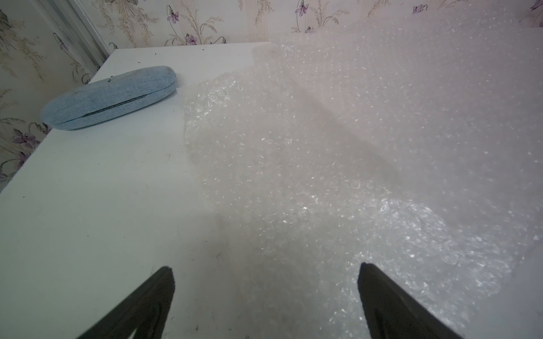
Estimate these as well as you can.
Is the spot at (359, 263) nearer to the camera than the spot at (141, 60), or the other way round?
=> spot at (359, 263)
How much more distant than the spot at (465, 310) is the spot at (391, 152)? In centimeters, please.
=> 7.1
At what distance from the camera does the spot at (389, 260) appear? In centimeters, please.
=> 14.9
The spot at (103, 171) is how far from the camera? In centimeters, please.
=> 21.8
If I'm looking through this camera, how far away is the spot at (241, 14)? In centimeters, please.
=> 34.2
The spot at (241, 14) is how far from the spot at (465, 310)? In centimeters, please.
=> 44.8
